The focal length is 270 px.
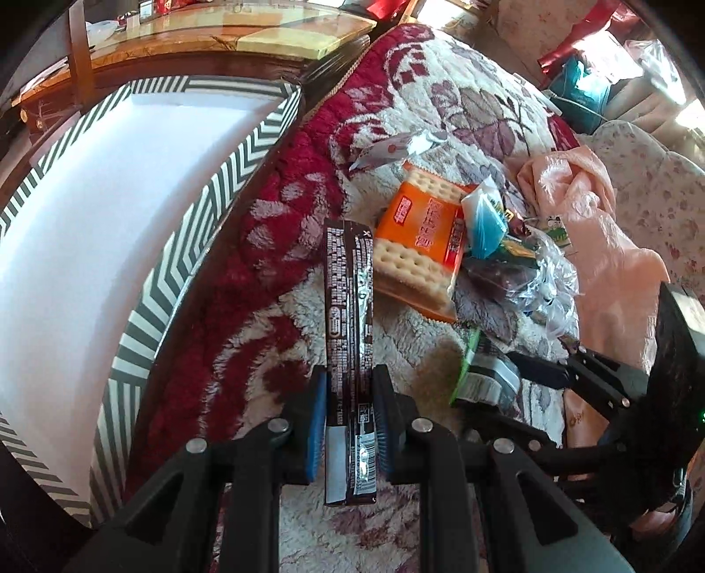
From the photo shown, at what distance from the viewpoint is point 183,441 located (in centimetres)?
11.6

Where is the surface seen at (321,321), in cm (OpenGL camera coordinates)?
(-1.6, -1.1, -16.0)

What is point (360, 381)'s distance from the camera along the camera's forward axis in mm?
117

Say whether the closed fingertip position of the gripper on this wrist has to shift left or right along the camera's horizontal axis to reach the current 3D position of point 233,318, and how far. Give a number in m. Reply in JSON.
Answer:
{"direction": "left", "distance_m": 0.068}

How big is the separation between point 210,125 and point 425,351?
258mm

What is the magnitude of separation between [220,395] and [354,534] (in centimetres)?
11.3

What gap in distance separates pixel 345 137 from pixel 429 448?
0.882 feet

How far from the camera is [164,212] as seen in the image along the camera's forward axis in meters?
0.142

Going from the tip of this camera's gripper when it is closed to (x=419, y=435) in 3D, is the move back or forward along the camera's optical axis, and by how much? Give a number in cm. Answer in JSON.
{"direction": "back", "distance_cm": 5.7}

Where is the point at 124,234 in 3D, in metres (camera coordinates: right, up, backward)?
(-0.148, 0.046, -0.128)

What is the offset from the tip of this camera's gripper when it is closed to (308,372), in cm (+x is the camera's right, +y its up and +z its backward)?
(-2.2, -0.3, -1.7)

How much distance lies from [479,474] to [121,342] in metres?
0.135

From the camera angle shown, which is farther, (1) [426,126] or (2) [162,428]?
(1) [426,126]

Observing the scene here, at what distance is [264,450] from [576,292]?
0.276 m

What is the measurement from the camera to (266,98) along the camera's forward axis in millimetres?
186

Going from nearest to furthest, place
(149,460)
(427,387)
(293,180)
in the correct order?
(149,460)
(427,387)
(293,180)

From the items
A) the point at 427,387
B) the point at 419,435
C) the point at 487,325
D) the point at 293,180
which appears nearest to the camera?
the point at 419,435

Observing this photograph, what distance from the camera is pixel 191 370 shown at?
0.137 metres

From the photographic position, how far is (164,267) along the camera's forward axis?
0.100m

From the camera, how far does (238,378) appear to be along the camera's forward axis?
139mm

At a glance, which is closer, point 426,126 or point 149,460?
point 149,460

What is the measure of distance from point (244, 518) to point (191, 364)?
118 mm

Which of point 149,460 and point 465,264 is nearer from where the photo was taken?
point 149,460

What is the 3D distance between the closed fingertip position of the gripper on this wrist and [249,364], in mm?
57

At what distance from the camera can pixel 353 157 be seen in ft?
0.734

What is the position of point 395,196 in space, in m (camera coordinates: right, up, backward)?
(0.032, 0.073, -0.173)

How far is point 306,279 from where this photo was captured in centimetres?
16.7
